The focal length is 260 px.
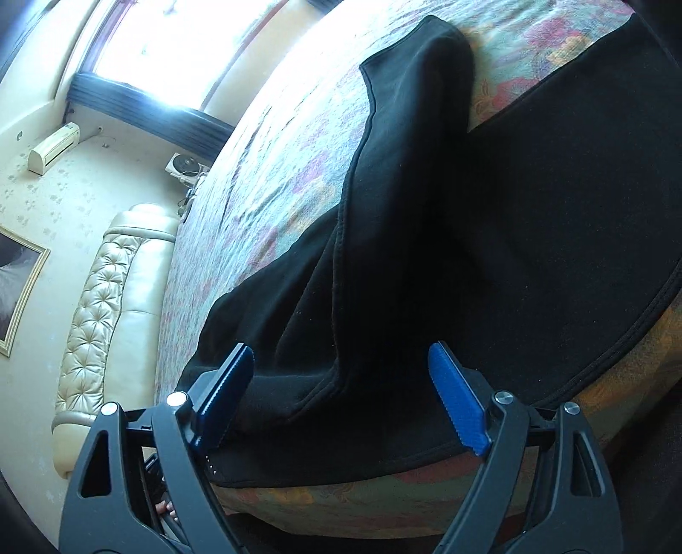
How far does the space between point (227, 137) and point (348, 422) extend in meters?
3.061

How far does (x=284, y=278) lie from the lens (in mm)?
244

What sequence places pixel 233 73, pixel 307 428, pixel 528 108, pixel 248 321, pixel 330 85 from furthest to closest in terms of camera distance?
pixel 233 73
pixel 330 85
pixel 248 321
pixel 307 428
pixel 528 108

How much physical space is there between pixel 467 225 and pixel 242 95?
10.218 feet

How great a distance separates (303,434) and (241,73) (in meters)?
3.160

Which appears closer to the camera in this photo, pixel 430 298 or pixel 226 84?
pixel 430 298

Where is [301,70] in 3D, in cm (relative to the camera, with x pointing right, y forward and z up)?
(-11.8, 59.2, 61.5)

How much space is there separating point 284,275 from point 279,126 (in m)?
0.417

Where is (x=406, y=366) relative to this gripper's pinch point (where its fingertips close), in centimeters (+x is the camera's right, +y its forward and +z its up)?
(3.6, 0.9, -1.3)

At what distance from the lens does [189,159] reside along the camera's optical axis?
227.4 cm

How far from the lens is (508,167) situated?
119 millimetres

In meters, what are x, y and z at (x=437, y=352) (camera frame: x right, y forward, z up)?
(0.040, 0.101, -0.031)

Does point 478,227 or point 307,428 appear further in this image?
point 307,428

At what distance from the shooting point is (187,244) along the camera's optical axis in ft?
3.446

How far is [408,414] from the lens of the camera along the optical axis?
0.128 meters

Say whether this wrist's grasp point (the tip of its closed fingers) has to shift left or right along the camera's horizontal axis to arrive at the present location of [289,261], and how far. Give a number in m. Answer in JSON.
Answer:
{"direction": "left", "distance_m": 0.050}

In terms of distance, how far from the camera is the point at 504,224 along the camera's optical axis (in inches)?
4.58

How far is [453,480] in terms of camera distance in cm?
9.7

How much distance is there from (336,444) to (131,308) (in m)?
1.453

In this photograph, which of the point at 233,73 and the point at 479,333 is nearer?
the point at 479,333

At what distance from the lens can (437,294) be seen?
13.8 cm

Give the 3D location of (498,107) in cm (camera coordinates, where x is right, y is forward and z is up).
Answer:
(11.0, 12.9, 11.9)

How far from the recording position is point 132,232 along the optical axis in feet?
4.401

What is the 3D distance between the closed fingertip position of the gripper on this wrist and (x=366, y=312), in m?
0.023

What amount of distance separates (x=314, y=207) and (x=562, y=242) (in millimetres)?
221

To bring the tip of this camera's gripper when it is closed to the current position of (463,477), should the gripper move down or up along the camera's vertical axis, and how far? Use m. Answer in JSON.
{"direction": "down", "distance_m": 0.065}

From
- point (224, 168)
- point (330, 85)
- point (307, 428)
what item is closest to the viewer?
point (307, 428)
